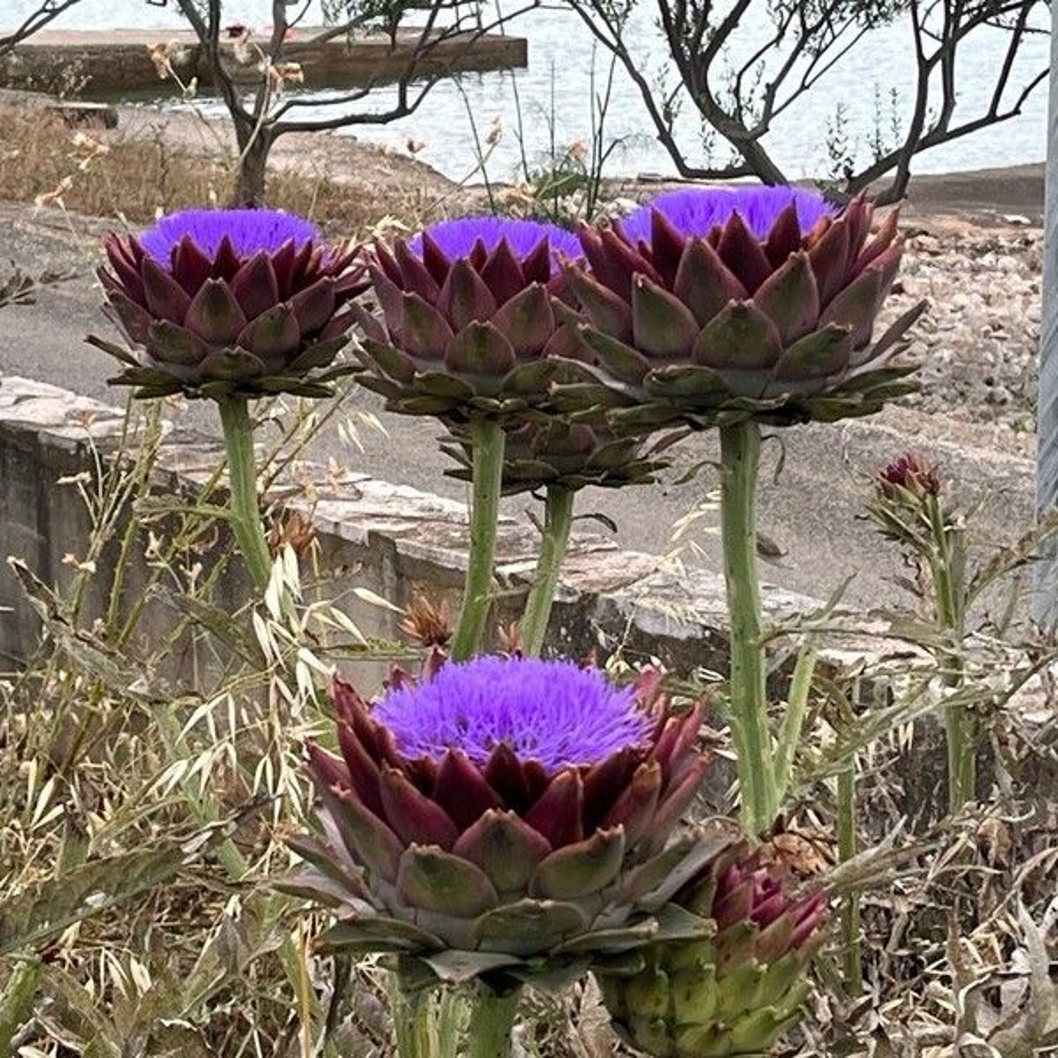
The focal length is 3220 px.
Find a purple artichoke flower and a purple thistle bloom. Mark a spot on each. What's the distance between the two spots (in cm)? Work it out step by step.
Purple artichoke flower: at (503, 819), depth: about 106.3 cm
Purple thistle bloom: at (515, 711), depth: about 107.8 cm
Offset in the image plane: about 3.5 cm
Depth offset = 107.8 - 106.3 = 1.5 cm
Total distance = sqrt(offset in the image plane^2 + depth offset^2) = sqrt(3.5^2 + 1.5^2) = 3.8 cm
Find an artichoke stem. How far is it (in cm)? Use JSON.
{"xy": [745, 623], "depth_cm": 139.8}
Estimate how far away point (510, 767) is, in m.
1.069
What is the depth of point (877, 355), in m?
1.367
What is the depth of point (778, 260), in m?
1.330
